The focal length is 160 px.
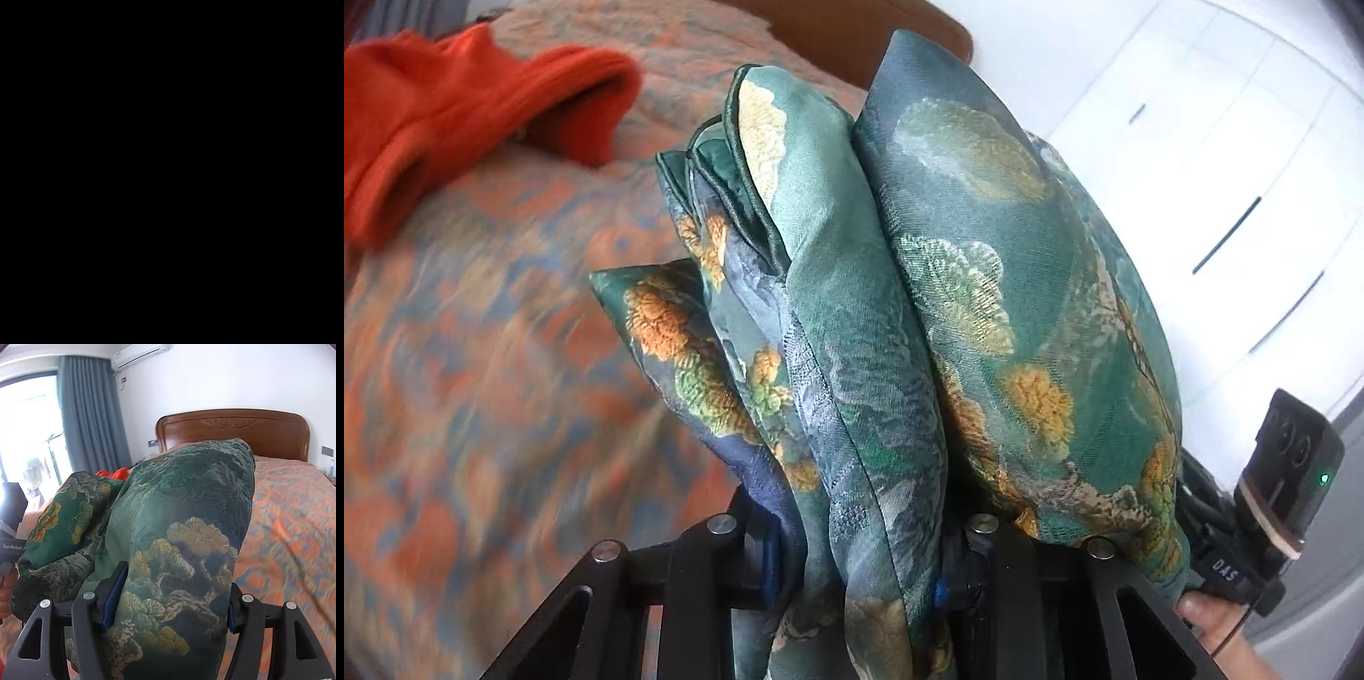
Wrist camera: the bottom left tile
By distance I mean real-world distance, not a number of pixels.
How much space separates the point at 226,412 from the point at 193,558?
1814 mm

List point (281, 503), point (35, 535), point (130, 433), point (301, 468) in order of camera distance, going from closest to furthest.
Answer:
1. point (35, 535)
2. point (281, 503)
3. point (301, 468)
4. point (130, 433)

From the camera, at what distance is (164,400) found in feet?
5.48

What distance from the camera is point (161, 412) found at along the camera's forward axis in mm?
1789

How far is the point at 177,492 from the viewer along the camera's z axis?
9.8cm

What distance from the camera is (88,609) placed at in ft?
0.19

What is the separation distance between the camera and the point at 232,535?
0.09 meters

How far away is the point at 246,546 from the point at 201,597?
366mm

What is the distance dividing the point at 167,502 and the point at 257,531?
415 millimetres

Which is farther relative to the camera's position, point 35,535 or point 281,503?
point 281,503

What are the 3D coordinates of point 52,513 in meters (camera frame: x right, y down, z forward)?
(-0.132, -0.001, 0.145)

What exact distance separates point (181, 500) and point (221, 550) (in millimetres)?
37

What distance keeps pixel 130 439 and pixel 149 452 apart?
385 mm

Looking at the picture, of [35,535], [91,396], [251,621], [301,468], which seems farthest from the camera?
[91,396]

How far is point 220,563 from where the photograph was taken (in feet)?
0.25

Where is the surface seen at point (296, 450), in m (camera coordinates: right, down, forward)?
(1.331, -0.666, 1.159)

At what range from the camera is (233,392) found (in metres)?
1.27

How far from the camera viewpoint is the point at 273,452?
4.284 feet

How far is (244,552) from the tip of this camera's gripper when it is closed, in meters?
0.31

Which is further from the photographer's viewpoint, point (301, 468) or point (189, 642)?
point (301, 468)

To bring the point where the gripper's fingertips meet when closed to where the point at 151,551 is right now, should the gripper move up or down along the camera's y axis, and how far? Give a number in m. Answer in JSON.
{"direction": "up", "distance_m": 0.023}

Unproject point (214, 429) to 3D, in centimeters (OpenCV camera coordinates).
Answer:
(50.7, -90.9, 152.1)

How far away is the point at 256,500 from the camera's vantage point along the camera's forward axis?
0.58m

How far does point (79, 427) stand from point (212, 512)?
2090 millimetres

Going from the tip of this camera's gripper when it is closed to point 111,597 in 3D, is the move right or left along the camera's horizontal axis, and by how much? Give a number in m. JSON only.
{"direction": "left", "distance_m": 0.033}

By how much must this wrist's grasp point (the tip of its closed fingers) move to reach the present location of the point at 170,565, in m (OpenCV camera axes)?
(-0.001, -0.018, -0.052)

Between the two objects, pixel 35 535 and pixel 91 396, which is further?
pixel 91 396
